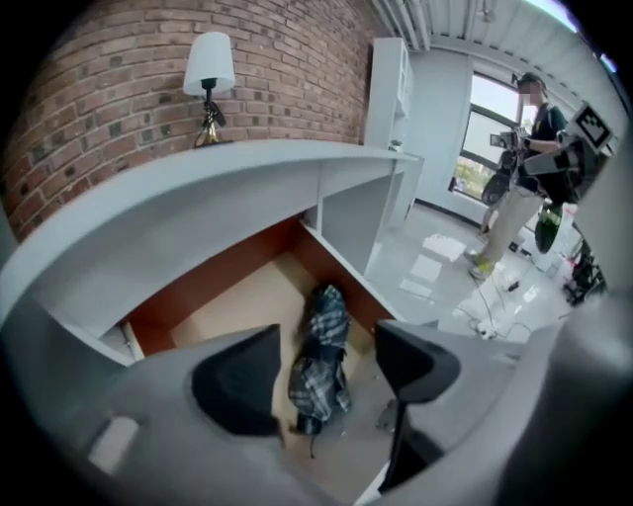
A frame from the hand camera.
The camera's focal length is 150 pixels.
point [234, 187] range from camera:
10.7 centimetres.
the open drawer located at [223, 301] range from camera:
21.3 centimetres.
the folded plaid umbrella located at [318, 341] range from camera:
19.6 centimetres.
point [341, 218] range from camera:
83.1 centimetres.
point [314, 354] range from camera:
18.6 centimetres.
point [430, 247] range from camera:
132.1 centimetres.
